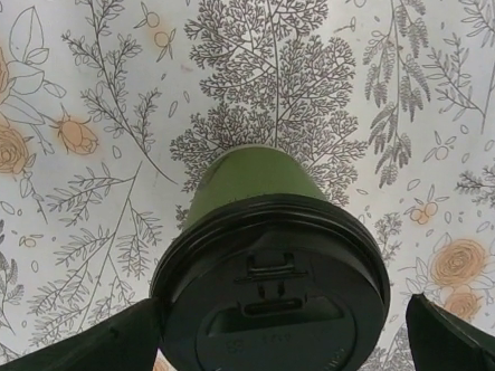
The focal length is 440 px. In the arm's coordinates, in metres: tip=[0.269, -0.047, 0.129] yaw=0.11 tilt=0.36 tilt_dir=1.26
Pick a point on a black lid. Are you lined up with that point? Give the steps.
Black lid: pixel (270, 288)
Spot straight below the gripper: (283, 302)
Gap right in the picture ≈ -0.006 m
Gap up in the picture ≈ 0.014 m
Picture right, in the arm's axes = (cos(yaw), sin(yaw)) = (cos(0.11), sin(0.11)) = (0.994, 0.110)
Picture up, in the arm's axes = (-sin(yaw), cos(yaw)) = (-0.110, 0.994)
Move = gap right · picture right + gap up · picture up = -0.006 · (0.994, 0.110) + 0.014 · (-0.110, 0.994) = (-0.008, 0.013) m
New position = tip + move = (0.269, -0.047) + (-0.008, 0.013) = (0.261, -0.034) m
Distance to move = √((-0.008)² + 0.013²) = 0.015 m
Lined up (within 0.02 m)? 0.015 < 0.02, so yes
